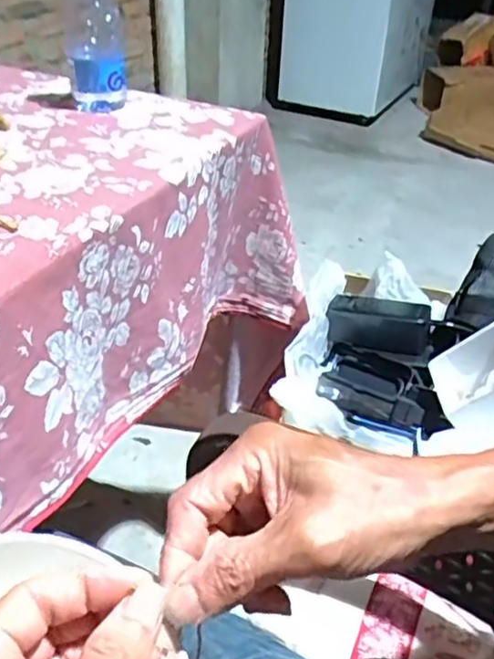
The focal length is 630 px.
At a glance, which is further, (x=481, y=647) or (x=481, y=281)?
(x=481, y=281)

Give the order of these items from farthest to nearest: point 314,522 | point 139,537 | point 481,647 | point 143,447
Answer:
point 143,447
point 139,537
point 481,647
point 314,522

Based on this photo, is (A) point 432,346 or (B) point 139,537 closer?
(A) point 432,346

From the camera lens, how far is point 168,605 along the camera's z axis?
0.26 meters

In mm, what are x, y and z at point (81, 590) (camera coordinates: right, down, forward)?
(-65, 102, 249)

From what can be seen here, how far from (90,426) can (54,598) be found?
34.3 centimetres

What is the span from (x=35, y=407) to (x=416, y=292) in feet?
1.71

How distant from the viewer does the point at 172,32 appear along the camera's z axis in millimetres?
2539

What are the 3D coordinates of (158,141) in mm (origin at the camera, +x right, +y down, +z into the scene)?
(-94, -199, 673)

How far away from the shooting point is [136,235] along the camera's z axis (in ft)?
1.84

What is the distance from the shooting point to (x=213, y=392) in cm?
106.2

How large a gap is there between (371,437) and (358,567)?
340 mm

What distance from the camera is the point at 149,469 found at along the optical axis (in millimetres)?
1300

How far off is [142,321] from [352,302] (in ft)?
1.03

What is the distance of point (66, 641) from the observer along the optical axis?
10.26 inches

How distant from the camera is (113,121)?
2.365ft

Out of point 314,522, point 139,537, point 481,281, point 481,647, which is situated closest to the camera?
point 314,522

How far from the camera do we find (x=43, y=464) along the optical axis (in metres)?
0.51

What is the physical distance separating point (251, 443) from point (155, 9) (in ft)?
8.56

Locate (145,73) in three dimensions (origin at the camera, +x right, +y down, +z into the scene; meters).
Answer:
(-0.395, -0.996, 2.469)

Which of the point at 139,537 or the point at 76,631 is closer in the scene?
the point at 76,631

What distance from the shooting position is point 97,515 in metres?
1.22

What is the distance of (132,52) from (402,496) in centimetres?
242.4
